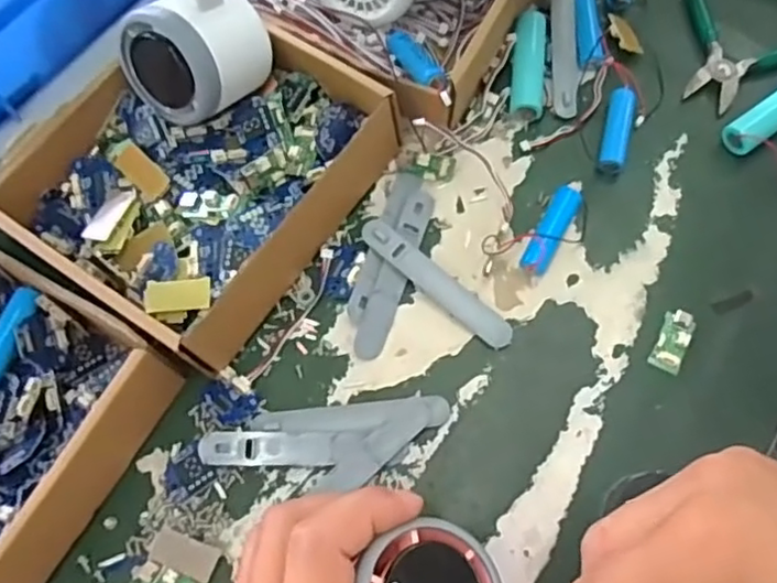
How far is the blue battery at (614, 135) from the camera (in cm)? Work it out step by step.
Opposite edges: (626, 86), (608, 173)
Real size ≈ 5.0 cm
Size in the image = sqrt((626 - 608)^2 + (173 - 86)^2) = 89 px
Focal length ≈ 690 px
Depth = focal length * real size / size in the image = 690 * 5.0 / 89 = 38.8 cm
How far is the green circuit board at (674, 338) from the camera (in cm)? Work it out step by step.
Opposite edges: (684, 310), (660, 370)
Real size ≈ 3.2 cm
Size in the image = sqrt((684 - 660)^2 + (370 - 310)^2) = 65 px
Depth = focal length * real size / size in the image = 690 * 3.2 / 65 = 34.0 cm
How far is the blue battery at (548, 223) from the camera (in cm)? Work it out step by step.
Opposite edges: (577, 182), (528, 272)
Real size ≈ 5.4 cm
Size in the image = sqrt((577 - 528)^2 + (272 - 182)^2) = 102 px
Depth = focal length * real size / size in the image = 690 * 5.4 / 102 = 36.5 cm
